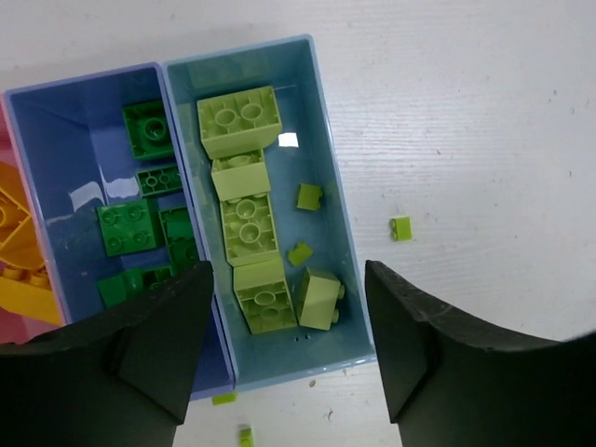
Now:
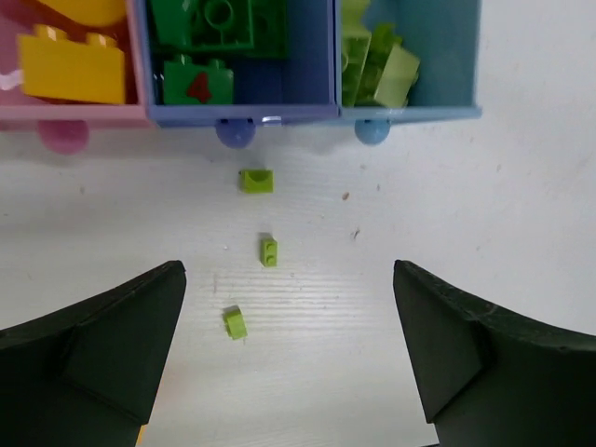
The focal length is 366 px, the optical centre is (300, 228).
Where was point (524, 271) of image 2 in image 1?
hidden
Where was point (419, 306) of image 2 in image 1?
on the gripper
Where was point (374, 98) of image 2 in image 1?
[301, 324]
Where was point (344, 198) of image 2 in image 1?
[311, 385]
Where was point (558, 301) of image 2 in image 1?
out of view
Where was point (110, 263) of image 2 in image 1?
out of view
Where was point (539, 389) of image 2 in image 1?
on the gripper
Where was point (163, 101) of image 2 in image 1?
hidden
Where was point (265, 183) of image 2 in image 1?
[229, 395]
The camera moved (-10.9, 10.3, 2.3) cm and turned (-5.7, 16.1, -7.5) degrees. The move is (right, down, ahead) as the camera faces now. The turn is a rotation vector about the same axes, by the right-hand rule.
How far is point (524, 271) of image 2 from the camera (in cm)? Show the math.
Same point in image 1: hidden, so can't triangulate
Depth: about 30.6 cm
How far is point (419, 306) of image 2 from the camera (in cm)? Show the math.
Same point in image 1: it moves with the camera, so can't triangulate
Depth: about 12.1 cm
